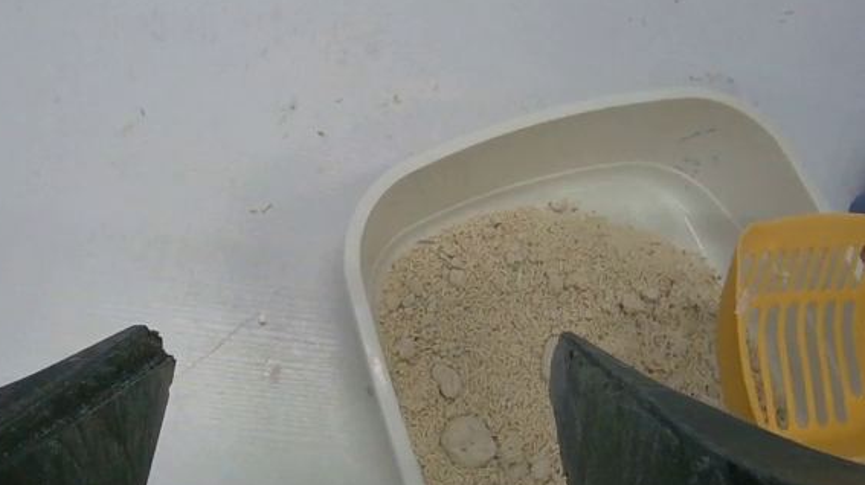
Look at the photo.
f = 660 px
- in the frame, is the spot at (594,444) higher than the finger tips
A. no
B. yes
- A
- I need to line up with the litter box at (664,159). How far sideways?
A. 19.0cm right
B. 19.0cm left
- A
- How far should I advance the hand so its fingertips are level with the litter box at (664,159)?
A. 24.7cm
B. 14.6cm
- A
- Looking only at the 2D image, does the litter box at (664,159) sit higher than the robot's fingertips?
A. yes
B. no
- A
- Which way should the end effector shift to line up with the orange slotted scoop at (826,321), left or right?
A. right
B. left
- A
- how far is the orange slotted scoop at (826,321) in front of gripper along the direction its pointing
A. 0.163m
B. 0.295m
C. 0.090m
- C
